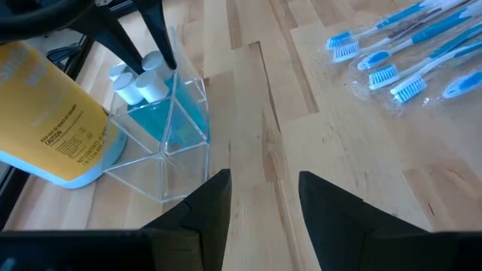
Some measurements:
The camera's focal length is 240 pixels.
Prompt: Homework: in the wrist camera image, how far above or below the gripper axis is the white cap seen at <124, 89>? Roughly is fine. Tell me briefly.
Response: Just 24 millimetres up.

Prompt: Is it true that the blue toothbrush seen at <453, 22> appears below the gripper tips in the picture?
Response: No.

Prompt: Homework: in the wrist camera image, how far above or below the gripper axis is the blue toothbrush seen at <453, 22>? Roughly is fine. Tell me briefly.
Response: Just 83 millimetres up.

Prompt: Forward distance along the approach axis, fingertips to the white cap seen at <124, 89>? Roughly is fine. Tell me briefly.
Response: About 114 millimetres, forward only.

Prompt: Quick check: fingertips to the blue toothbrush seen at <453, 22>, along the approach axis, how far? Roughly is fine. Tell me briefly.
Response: Around 181 millimetres to go.

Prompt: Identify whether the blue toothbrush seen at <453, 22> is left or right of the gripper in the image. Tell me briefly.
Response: It's right for the blue toothbrush seen at <453, 22>.

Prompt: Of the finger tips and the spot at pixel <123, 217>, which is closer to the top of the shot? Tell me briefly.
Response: The finger tips are nearer the top of the shot than the spot at pixel <123, 217>.

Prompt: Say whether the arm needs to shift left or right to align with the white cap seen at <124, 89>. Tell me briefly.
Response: Looks like left.

